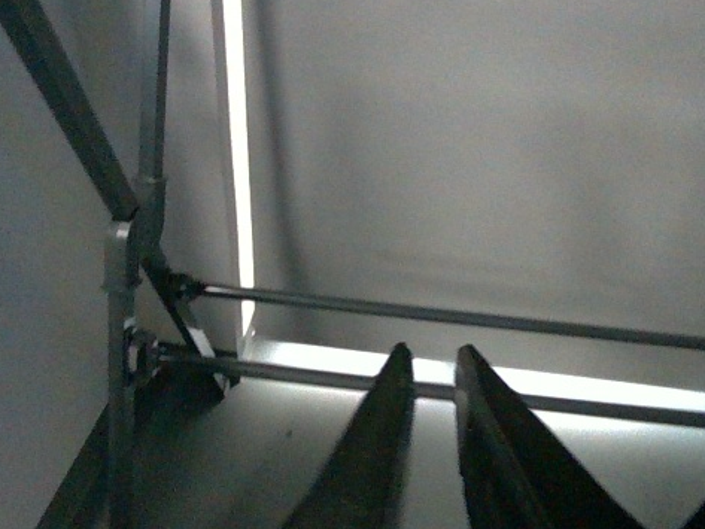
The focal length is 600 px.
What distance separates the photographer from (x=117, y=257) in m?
0.817

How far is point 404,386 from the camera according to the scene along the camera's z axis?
0.085m

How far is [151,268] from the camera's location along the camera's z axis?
95.1cm

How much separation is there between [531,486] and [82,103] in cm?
69.3

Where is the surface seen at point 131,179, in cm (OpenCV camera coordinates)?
(-31.4, -12.1, 85.4)

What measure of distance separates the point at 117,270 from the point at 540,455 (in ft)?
2.727

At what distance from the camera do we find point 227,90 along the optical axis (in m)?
1.085

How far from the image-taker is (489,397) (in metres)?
0.083

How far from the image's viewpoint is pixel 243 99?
1.151m

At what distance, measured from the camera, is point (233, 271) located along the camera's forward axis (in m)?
1.327

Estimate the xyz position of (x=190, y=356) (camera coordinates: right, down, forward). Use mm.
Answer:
(-249, 142, 925)

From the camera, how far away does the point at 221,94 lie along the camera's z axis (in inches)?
42.35

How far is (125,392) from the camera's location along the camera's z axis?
913mm

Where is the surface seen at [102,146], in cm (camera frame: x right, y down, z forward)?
(-29.4, -13.8, 70.2)
